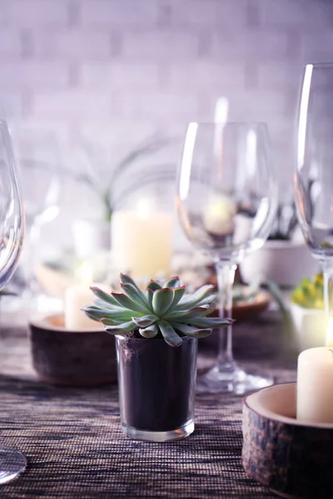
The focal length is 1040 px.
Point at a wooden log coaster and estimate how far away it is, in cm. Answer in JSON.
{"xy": [71, 353], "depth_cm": 81.9}
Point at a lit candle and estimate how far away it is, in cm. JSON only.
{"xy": [142, 242], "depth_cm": 112.6}
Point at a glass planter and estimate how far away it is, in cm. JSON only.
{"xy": [156, 387], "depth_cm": 70.2}
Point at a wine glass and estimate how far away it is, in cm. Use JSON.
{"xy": [226, 219], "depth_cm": 83.0}
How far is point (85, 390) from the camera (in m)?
0.813
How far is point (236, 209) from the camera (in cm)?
82.5
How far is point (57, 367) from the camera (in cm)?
82.3
